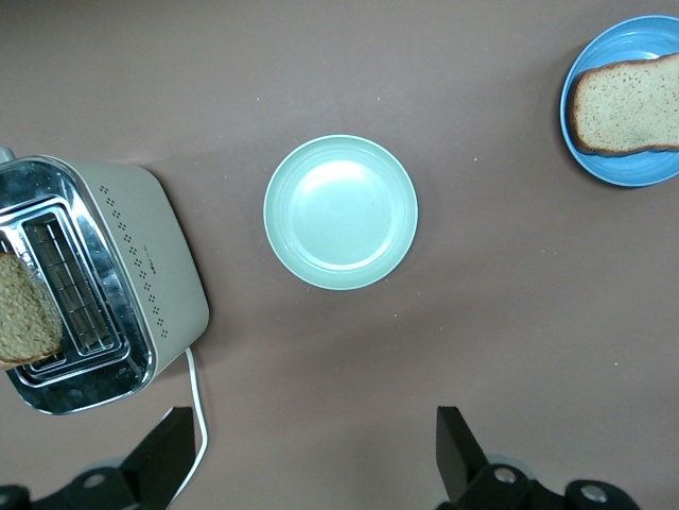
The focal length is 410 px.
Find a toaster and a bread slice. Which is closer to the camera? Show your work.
Toaster: at (92, 227), depth ≈ 38.0 cm
Bread slice: at (623, 105), depth ≈ 49.8 cm
Compare the depths: 38.0 < 49.8
Closer: toaster
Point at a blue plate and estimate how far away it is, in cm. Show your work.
Position in the image: (341, 201)
Edge pixels: (316, 285), (365, 139)
Size in pixels = √((365 - 316)² + (285 - 139)²) = 154 px
True size ≈ 19.9 cm
Depth = focal length × true size / size in pixels = 410 × 19.9 / 154 = 53.0 cm
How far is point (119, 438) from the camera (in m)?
0.62
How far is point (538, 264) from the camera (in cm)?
55.8
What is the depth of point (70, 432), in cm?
61.6
